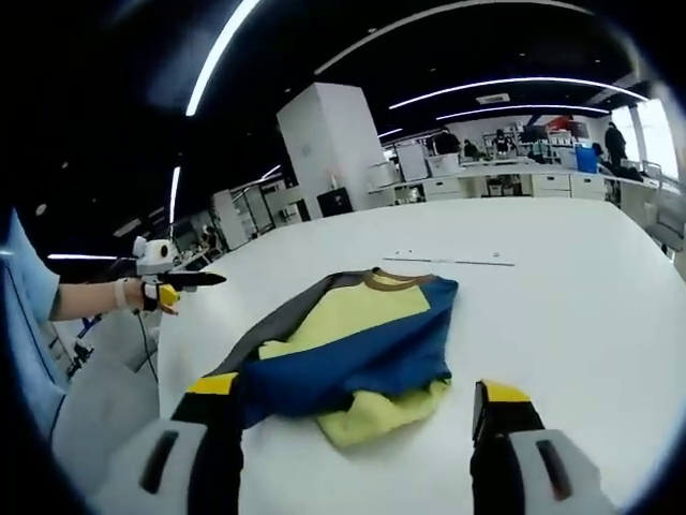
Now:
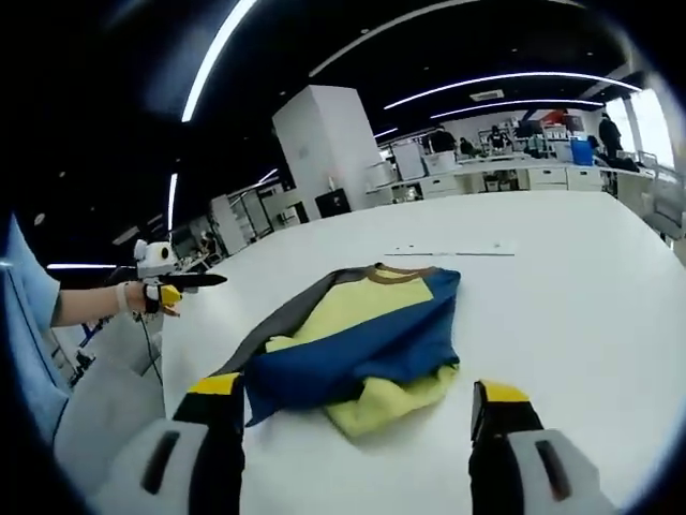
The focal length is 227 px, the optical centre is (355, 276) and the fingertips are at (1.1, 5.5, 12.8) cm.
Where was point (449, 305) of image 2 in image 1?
[445, 316]
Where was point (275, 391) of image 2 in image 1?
[266, 397]
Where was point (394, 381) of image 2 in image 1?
[384, 394]
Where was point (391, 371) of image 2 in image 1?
[382, 384]
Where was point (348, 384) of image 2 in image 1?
[339, 395]
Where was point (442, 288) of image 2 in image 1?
[438, 297]
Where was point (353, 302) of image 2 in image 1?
[348, 307]
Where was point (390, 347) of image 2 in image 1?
[383, 358]
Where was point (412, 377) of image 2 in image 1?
[403, 389]
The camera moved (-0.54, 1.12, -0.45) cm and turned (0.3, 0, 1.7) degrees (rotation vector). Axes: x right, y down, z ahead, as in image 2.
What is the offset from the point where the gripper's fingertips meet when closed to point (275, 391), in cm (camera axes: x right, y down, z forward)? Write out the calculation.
Match in image 1: (266, 397)
Lens distortion: too large to triangulate
Estimated depth ~ 19.0 cm
Right of the camera ~ -7.8 cm
Down from the camera ~ 11.2 cm
From the fingertips = (right, down, depth) - fingertips = (-7.8, 11.2, 19.0) - (1.1, 5.5, 12.8) = (-8.9, 5.7, 6.2) cm
Would the fingertips close on that exact spot? no
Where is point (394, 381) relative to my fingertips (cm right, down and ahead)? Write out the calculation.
Match in image 1: (384, 394)
Lens distortion: too large to triangulate
Estimated depth ~ 17.9 cm
Right of the camera ~ 3.4 cm
Down from the camera ~ 9.1 cm
From the fingertips = (right, down, depth) - fingertips = (3.4, 9.1, 17.9) - (1.1, 5.5, 12.8) = (2.3, 3.6, 5.1) cm
Would the fingertips close on that exact spot? no
